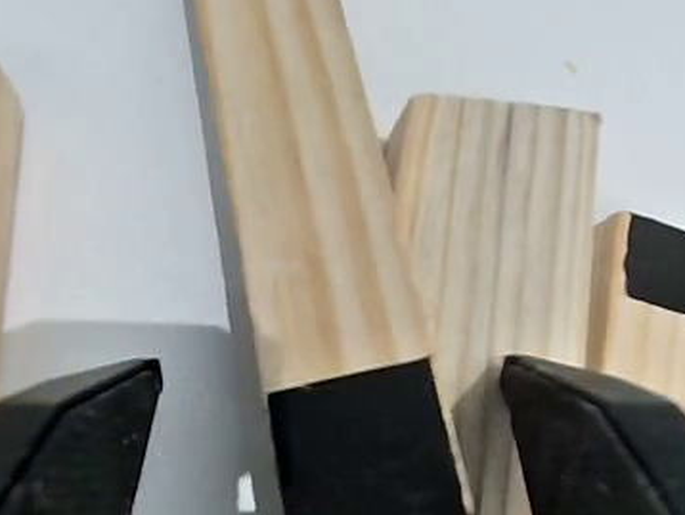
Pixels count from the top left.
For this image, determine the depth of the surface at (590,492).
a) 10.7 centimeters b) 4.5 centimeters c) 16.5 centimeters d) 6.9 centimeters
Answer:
d)
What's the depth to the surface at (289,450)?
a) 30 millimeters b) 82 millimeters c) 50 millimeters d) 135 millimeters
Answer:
b)
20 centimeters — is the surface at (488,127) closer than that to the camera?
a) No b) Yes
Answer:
b)
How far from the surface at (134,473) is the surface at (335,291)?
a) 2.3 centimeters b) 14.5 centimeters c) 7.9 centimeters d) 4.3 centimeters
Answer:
d)
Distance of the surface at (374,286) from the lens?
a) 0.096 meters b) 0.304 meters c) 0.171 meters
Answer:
a)
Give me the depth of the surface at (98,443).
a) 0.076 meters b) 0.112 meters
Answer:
a)
